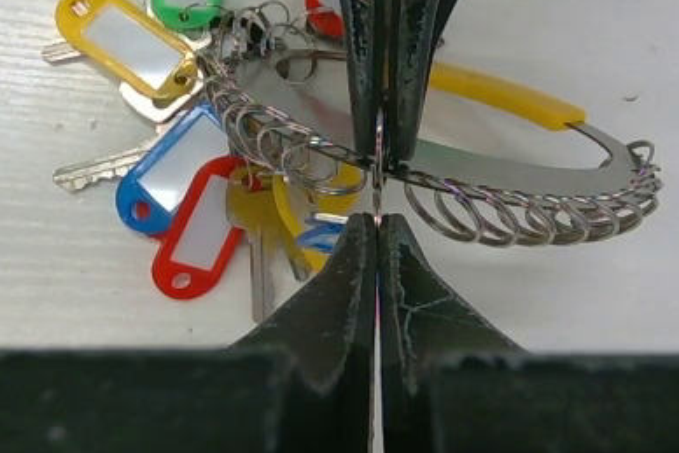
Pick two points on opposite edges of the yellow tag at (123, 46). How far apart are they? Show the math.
Physical span ≈ 2.2 cm
Edge pixels: (108, 69), (146, 15)
Span in the image = √((146 - 108)² + (69 - 15)²) = 66 px
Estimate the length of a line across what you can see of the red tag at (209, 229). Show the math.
Physical span ≈ 2.1 cm
Edge pixels: (175, 212), (236, 243)
Span in the image = √((236 - 175)² + (243 - 212)²) = 68 px
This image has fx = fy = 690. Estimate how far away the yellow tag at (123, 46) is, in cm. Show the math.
Distance = focal length · physical span / span in the image = 690 · 2.2 / 66 = 23.0 cm
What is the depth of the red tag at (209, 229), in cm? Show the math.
Distance = focal length · physical span / span in the image = 690 · 2.1 / 68 = 21.3 cm
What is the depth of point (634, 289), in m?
0.264
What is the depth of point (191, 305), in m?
0.216
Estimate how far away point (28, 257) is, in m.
0.205
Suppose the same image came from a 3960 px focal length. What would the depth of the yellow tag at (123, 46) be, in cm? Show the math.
Distance = focal length · physical span / span in the image = 3960 · 2.2 / 66 = 132.0 cm
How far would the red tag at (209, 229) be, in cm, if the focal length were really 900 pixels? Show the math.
Distance = focal length · physical span / span in the image = 900 · 2.1 / 68 = 27.8 cm
